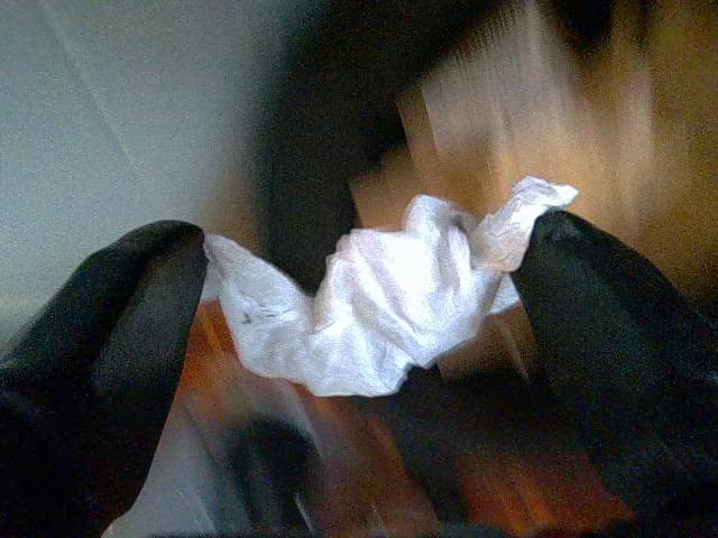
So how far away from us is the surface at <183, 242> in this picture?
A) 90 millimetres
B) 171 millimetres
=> A)
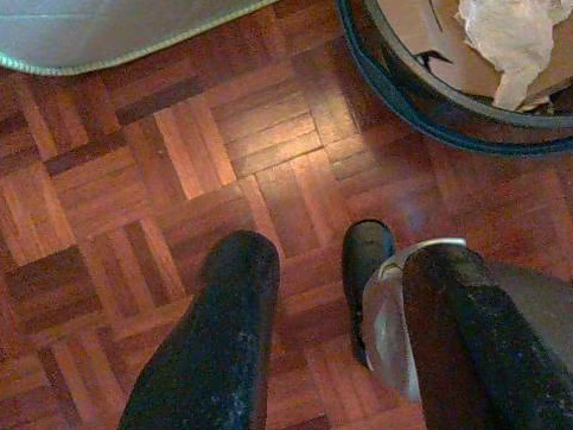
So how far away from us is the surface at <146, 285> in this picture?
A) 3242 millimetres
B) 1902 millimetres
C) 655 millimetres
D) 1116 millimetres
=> C)
